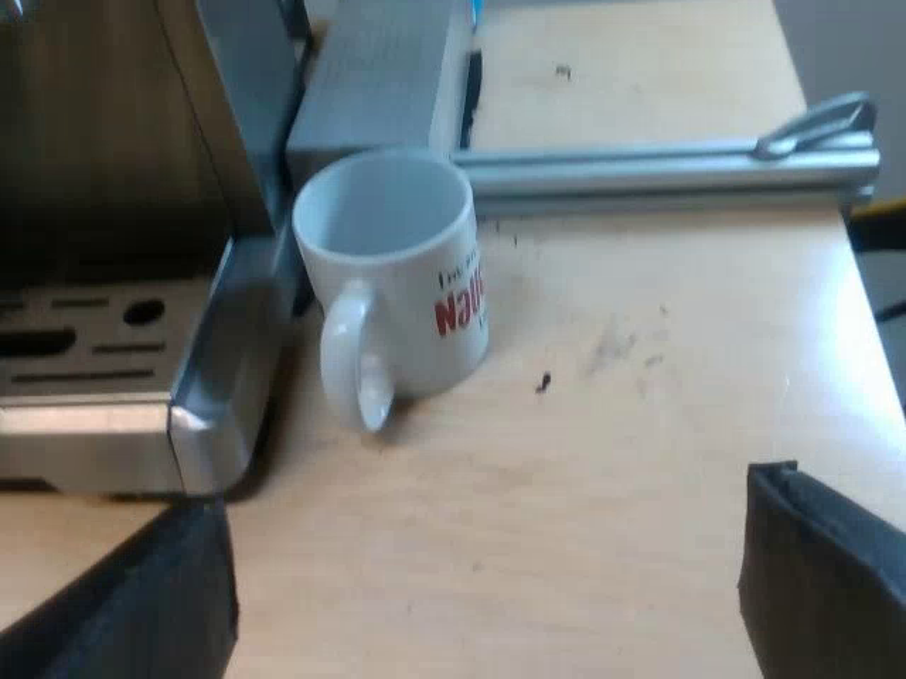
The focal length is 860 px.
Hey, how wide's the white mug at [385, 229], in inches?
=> roughly 2.9 in
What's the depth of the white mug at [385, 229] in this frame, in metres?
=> roughly 0.435 m
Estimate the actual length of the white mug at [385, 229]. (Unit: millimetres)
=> roughly 119 mm
